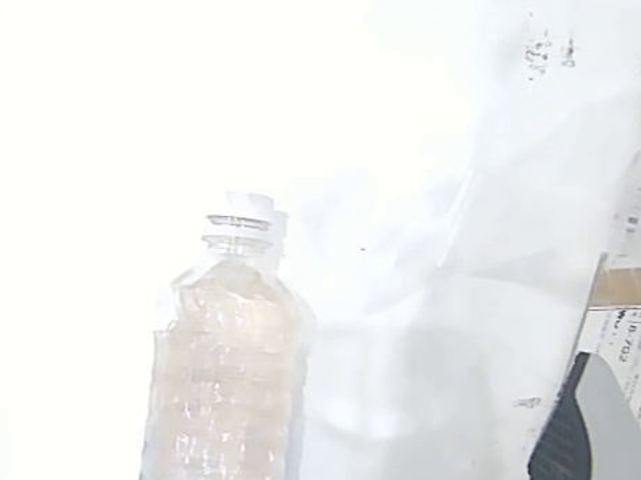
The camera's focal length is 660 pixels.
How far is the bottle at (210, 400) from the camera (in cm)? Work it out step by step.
Physical size ≈ 5.6 cm
Edge pixels: (150, 393), (294, 410)
Size in the image = √((294 - 150)² + (410 - 393)²) = 145 px
Depth = focal length · physical size / size in the image = 660 · 5.6 / 145 = 25.5 cm
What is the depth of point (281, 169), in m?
0.32
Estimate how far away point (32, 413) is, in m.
0.34
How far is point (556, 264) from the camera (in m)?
0.32
